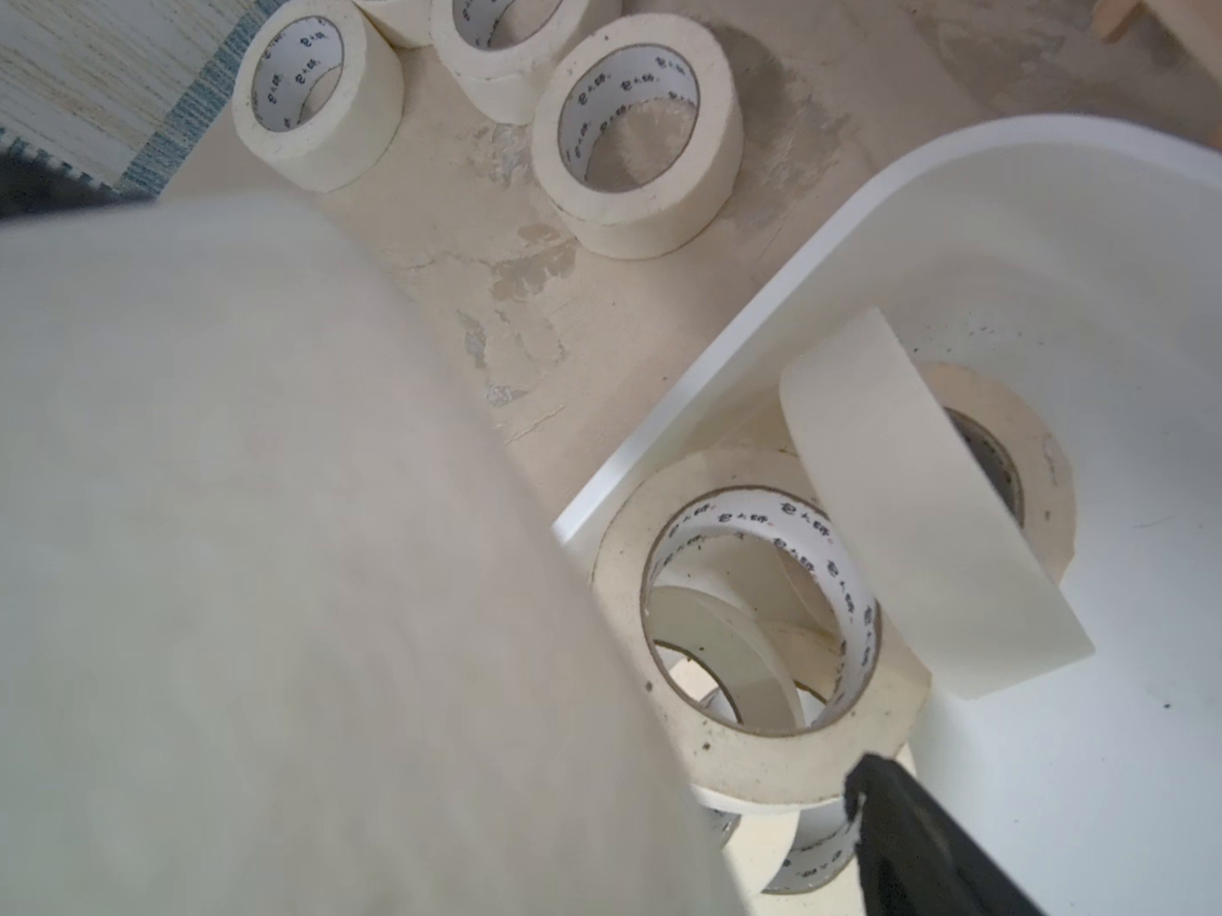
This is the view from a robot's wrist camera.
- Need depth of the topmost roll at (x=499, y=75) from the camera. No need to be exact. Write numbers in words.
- thirty-five centimetres
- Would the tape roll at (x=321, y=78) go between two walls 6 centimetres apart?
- no
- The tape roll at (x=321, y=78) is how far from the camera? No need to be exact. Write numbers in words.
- forty-three centimetres
